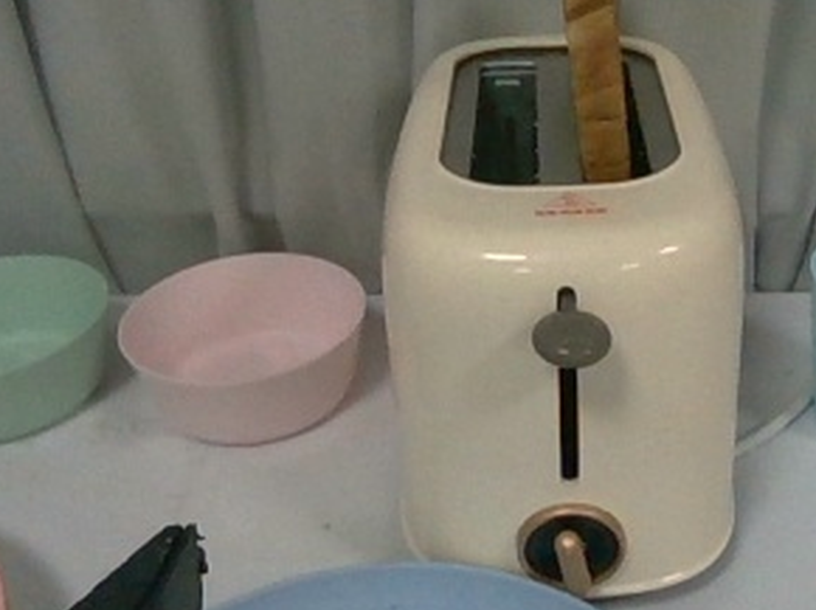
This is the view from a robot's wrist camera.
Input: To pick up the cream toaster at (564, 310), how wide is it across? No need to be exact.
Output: It's about 12 centimetres across.
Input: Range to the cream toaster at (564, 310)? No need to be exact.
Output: Roughly 35 centimetres from the viewpoint.
